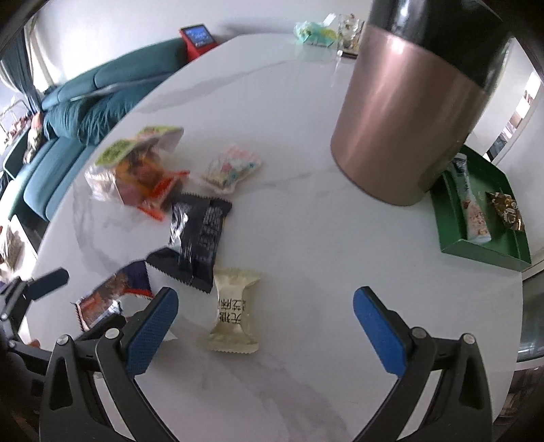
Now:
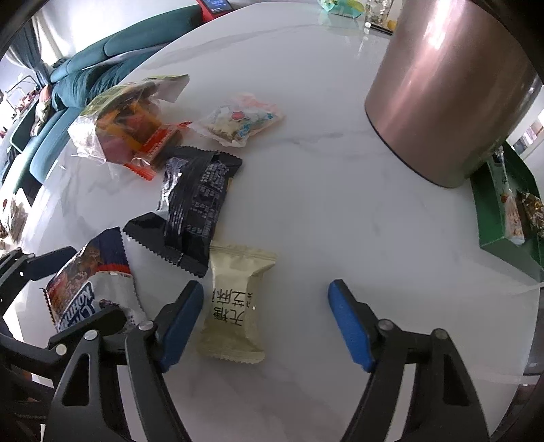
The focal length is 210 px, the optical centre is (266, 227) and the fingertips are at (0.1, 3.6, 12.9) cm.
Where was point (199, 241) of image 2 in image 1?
[205, 266]
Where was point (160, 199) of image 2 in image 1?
[171, 235]
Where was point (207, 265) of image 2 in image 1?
[212, 283]
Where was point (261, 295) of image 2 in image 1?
[253, 302]
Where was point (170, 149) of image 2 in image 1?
[174, 194]
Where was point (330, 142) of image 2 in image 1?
[301, 182]
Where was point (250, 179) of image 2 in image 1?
[239, 217]
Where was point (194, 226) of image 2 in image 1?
[201, 256]
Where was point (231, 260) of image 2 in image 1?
[229, 278]
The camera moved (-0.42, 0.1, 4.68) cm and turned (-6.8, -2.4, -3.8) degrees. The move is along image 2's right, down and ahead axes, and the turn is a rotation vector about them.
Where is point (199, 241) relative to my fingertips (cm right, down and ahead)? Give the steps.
Same point in image 1: (205, 266)
Lens distortion: too large to triangulate
Depth by eye ~ 11.6 cm
Right of the camera = (x - centre x) * depth / focal length = (199 - 266) * 11.6 / 210 = -3.7 cm
Down from the camera = (y - centre y) * depth / focal length = (241 - 227) * 11.6 / 210 = 0.8 cm
Offset = (right, down, depth) - fingertips = (-3.7, 0.8, 11.6) - (0.1, 3.6, 12.9) = (-3.8, -2.8, -1.3) cm
Is that point where the fingertips would close? no
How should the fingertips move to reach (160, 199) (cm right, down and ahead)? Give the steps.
Same point in image 1: (171, 235)
Lens distortion: too large to triangulate
Depth by eye ~ 12.8 cm
Right of the camera ~ -7.1 cm
Down from the camera ~ -1.9 cm
Offset = (right, down, depth) - fingertips = (-7.1, -1.9, 12.8) - (0.1, 3.6, 12.9) = (-7.2, -5.5, -0.1) cm
Is that point where the fingertips would close? no
